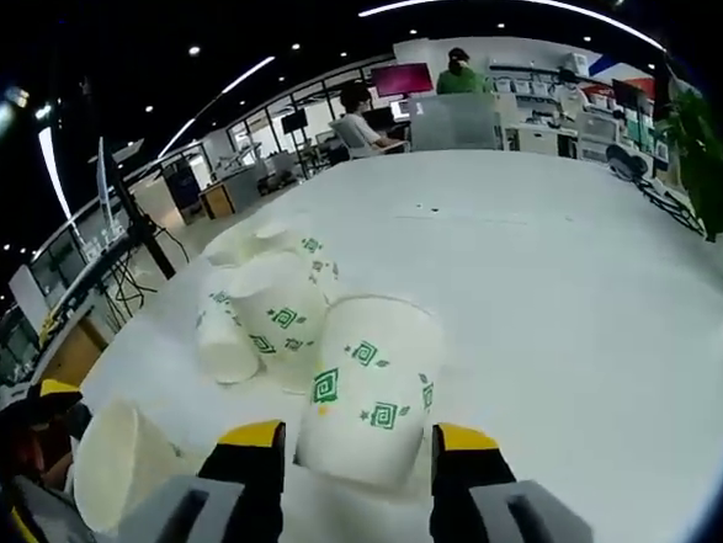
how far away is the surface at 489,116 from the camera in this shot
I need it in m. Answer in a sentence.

Looking through the camera, the surface at 489,116 is about 1.012 m away.

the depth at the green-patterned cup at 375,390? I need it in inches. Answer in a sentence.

The estimated depth of the green-patterned cup at 375,390 from the camera is 3.7 in.

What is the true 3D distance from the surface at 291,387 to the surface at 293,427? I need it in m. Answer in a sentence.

The vector from the surface at 291,387 to the surface at 293,427 has a length of 0.031 m.

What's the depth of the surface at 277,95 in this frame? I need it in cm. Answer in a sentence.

The camera sees the surface at 277,95 at a depth of 428.7 cm.

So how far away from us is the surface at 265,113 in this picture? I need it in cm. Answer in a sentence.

The distance between the lens and the surface at 265,113 is 446.1 cm.

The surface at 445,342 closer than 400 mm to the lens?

Yes

